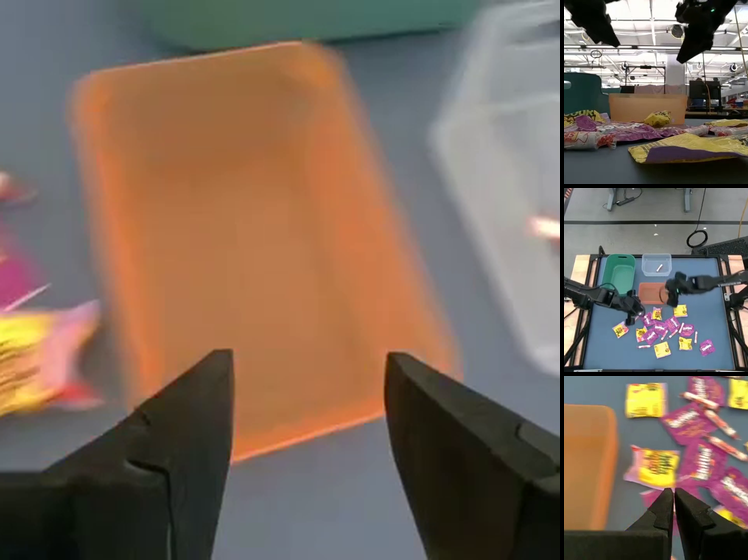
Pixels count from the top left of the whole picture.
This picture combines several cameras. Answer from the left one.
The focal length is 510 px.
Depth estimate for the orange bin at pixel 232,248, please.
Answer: 28.1 centimetres, roughly.
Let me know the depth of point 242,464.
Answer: 24.7 centimetres.
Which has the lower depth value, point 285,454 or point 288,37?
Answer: Point 285,454 is closest.
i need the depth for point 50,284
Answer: Somewhere near 26.1 centimetres.
